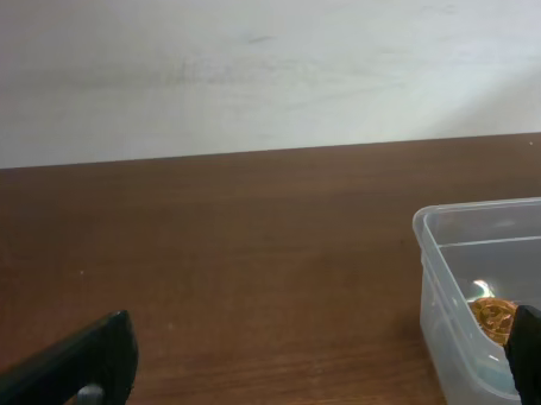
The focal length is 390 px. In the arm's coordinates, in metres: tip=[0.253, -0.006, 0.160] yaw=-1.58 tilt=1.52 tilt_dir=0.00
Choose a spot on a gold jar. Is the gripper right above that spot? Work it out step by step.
Gold jar: pixel (491, 317)
Spot straight below the gripper: below the picture
Gap right in the picture ~ 0.099 m
Gap up in the picture ~ 0.104 m
Picture right, in the arm's axes = (cos(yaw), sin(yaw)) = (cos(-1.58), sin(-1.58)) = (-0.009, -1.000)
Picture up, in the arm's axes = (-sin(yaw), cos(yaw)) = (1.000, -0.009)
Move = gap right * picture right + gap up * picture up = 0.099 * (-0.009, -1.000) + 0.104 * (1.000, -0.009) = (0.103, -0.100) m
Target = tip + move = (0.253, -0.006) + (0.103, -0.100) = (0.356, -0.106) m
Distance to move = sqrt(0.103**2 + (-0.100)**2) = 0.144 m
Lined up (within 0.02 m)? 0.144 >= 0.02, so no
